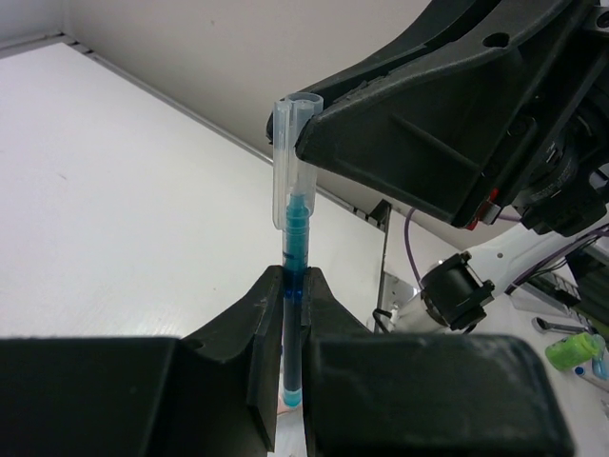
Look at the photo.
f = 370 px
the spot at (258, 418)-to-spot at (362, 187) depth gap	0.74 meters
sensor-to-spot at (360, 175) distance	0.12 meters
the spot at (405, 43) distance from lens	0.13 meters
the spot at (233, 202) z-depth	0.60 meters
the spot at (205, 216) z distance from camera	0.55 meters
